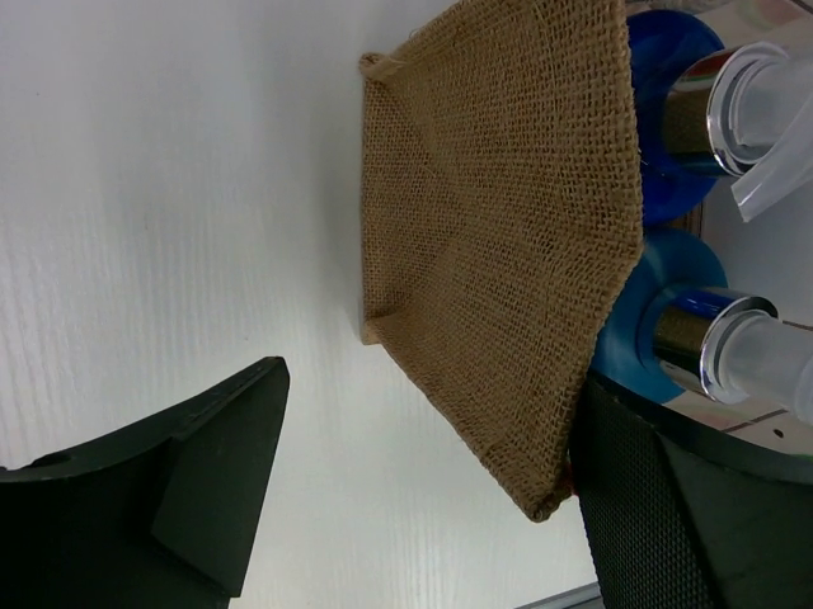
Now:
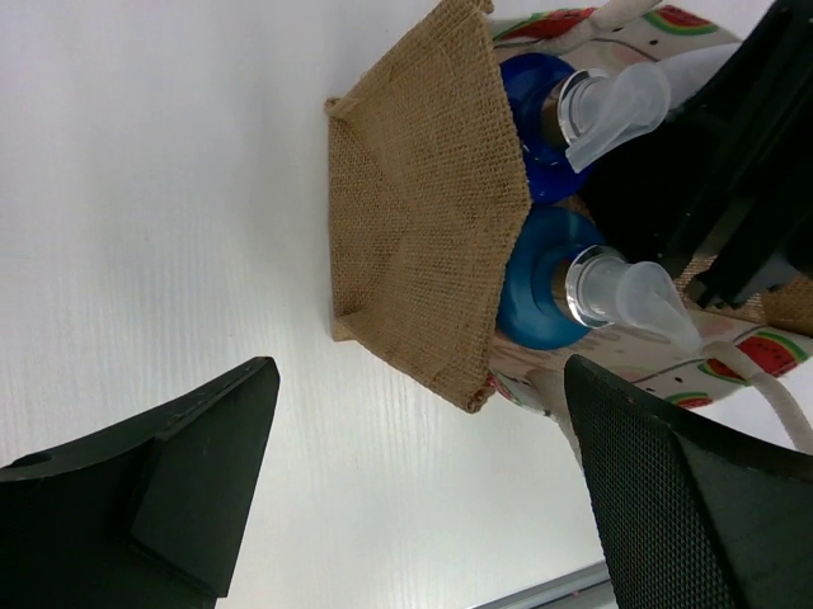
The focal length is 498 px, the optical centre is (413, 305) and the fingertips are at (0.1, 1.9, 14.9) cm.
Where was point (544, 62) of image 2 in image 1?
[676, 24]
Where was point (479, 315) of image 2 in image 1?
[554, 392]
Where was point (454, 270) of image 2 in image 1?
[517, 306]
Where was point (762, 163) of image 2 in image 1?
out of view
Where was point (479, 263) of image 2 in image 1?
[556, 314]
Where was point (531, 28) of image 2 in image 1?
out of view
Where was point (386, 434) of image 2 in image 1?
[418, 444]
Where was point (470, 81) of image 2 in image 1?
[577, 64]
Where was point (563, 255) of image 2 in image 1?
[678, 295]
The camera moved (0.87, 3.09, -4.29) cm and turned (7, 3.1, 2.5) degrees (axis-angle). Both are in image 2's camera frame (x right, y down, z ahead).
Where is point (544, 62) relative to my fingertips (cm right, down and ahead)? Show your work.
Same point in image 1: (676, 24)
Lens distortion: small
With the camera's turn undone = (676, 24) rotated by (-7, -3.1, -2.5) degrees = (618, 96)
Shift in x = 618 - 544 = 74 px
Pixels from centre = 618 - 413 = 205 px
Depth = (focal length * move right - pixels from centre * move ahead) / shift = (498 * 0.87 - 205 * (-4.29)) / 74 = (433.26 - (-879.45)) / 74 = 1312.71 / 74 = 17.7 cm
Right of the camera = (x - centre x) * depth / focal length = (544 - 413) * 17.7 / 498 = 4.7 cm
Down from the camera = (y - centre y) * depth / focal length = (62 - 305) * 17.7 / 498 = -8.6 cm
Offset = (right, down, depth) - fingertips = (4.7, -8.6, 17.7) - (0.1, 1.9, 14.9) = (4.6, -10.5, 2.8) cm
Would the fingertips close on that exact spot? no
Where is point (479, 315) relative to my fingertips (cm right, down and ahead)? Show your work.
Same point in image 1: (554, 392)
Lens distortion: small
With the camera's turn undone = (554, 392) rotated by (-7, -3.1, -2.5) degrees = (534, 449)
Shift in y = 449 - 315 = 134 px
Pixels from centre = 449 - 305 = 144 px
Depth = (focal length * move down - pixels from centre * move ahead) / shift = (498 * 3.09 - 144 * (-4.29)) / 134 = (1538.82 - (-617.76)) / 134 = 2156.58 / 134 = 16.1 cm
Right of the camera = (x - centre x) * depth / focal length = (479 - 413) * 16.1 / 498 = 2.1 cm
Down from the camera = (y - centre y) * depth / focal length = (315 - 305) * 16.1 / 498 = 0.3 cm
Offset = (right, down, depth) - fingertips = (2.1, 0.3, 16.1) - (0.1, 1.9, 14.9) = (2.0, -1.6, 1.2) cm
Would the fingertips close on that exact spot? no
